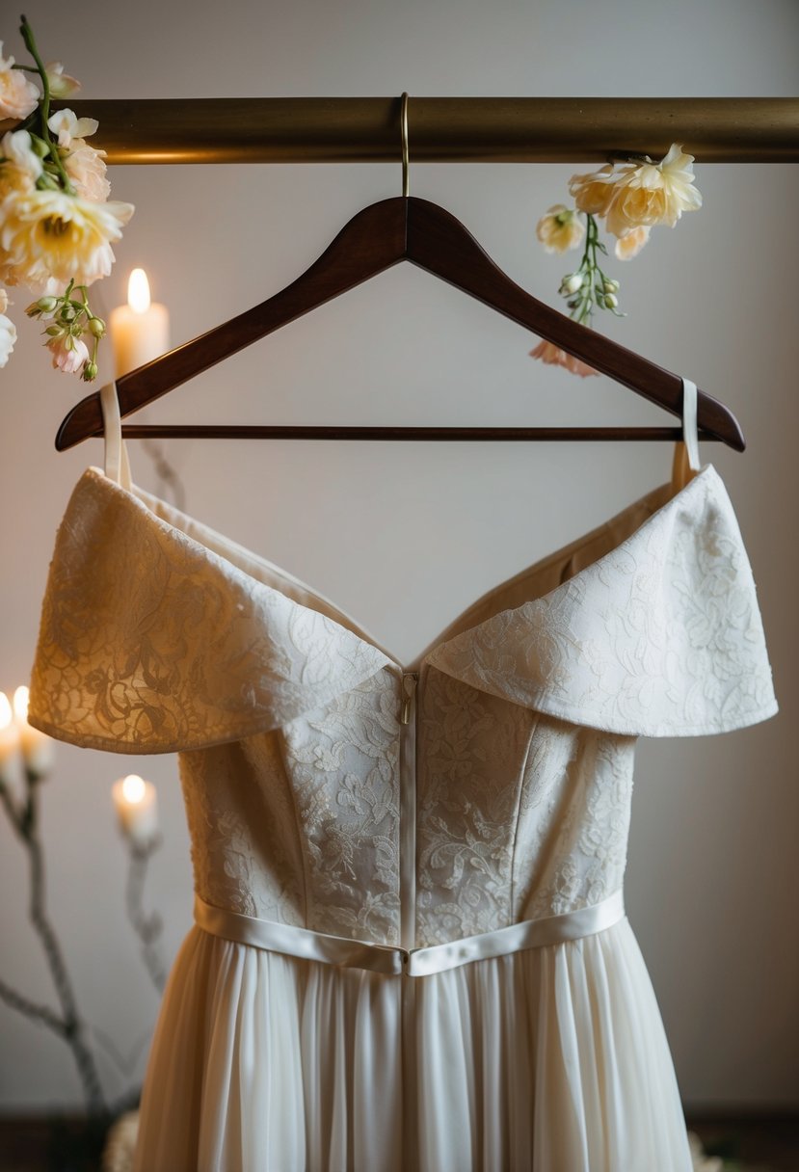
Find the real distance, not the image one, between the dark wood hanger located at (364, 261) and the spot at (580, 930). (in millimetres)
452
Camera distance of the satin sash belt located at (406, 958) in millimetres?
842
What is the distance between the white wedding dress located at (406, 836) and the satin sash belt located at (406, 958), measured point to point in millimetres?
78
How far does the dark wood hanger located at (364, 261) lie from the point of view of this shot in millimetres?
830
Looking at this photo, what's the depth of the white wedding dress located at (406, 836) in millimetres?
846
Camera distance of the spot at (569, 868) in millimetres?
841
